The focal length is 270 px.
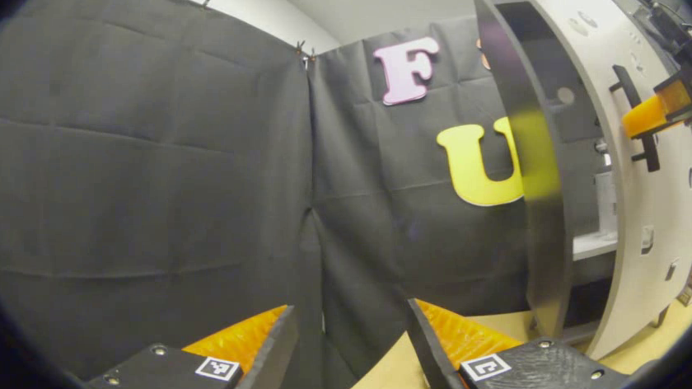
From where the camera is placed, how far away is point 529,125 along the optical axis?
0.408m

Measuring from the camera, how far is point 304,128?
111.3 centimetres

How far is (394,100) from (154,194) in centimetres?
91.5

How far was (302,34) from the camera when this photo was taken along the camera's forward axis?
6.515ft

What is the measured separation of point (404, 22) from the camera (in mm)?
2244

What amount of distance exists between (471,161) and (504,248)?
35.4 cm

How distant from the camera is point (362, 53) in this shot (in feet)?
3.521

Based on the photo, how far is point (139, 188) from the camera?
0.517 m

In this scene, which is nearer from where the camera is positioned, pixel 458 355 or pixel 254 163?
pixel 458 355

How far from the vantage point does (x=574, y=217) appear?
0.292m

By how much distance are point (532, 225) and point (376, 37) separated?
1129 millimetres

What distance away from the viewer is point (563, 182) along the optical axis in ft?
0.993

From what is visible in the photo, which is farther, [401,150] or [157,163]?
[401,150]

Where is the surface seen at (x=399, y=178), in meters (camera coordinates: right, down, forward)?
(0.196, -0.064, 0.938)

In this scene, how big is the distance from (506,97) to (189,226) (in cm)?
91.8

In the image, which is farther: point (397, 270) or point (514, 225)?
point (397, 270)

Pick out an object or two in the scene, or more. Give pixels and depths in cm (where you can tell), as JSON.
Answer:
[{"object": "pale shelf", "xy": [596, 244]}, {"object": "cabinet", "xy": [538, 203], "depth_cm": 44.9}]

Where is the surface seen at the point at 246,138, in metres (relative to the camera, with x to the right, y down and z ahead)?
(-0.348, -0.214, 0.854)
